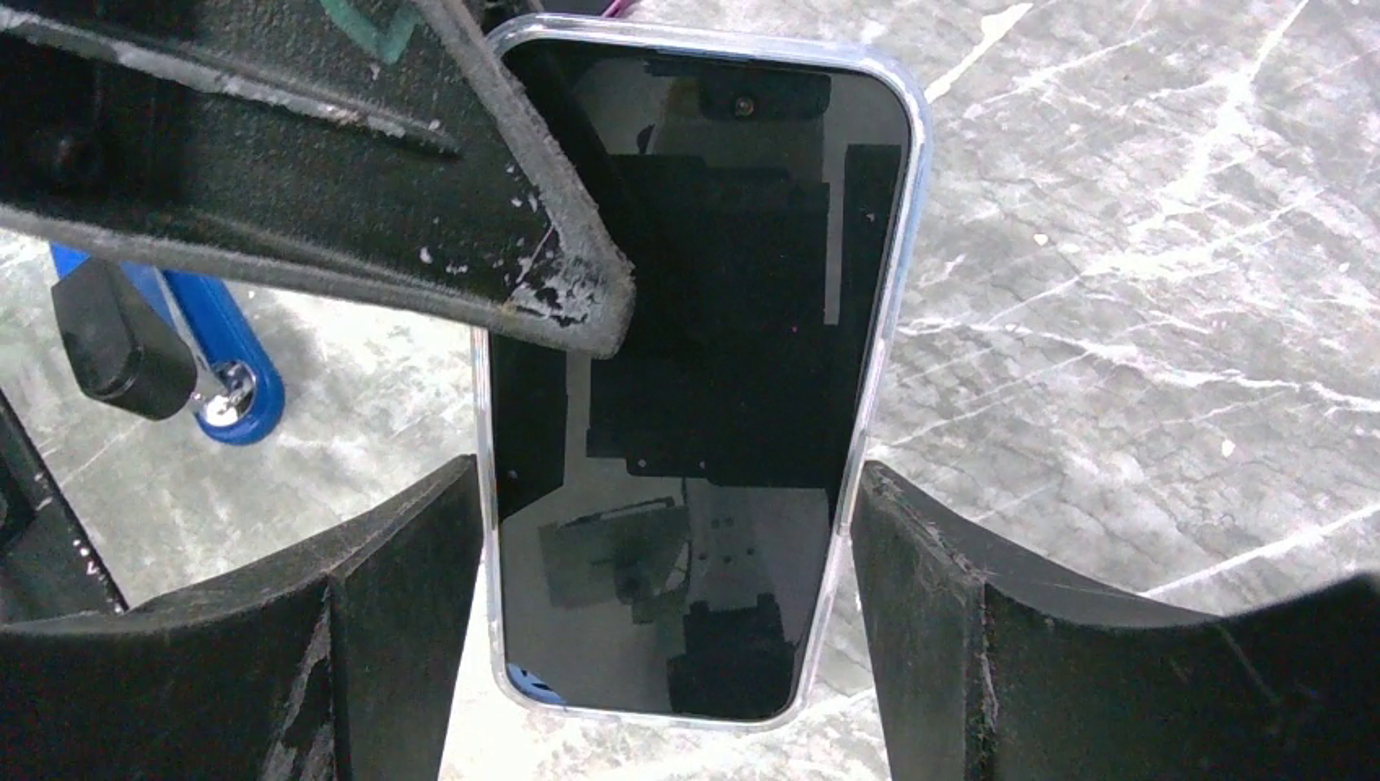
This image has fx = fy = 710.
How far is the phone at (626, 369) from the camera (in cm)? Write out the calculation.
True size: about 7.4 cm
Edges: (475, 355), (875, 393)
Size in the image = sqrt((875 - 475)^2 + (393 - 355)^2) = 402 px
Distance from the camera = focal length * true size / size in the image = 710 * 7.4 / 402 = 13.1 cm
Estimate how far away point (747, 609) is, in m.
0.154
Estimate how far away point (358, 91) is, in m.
0.090
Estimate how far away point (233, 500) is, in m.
0.289
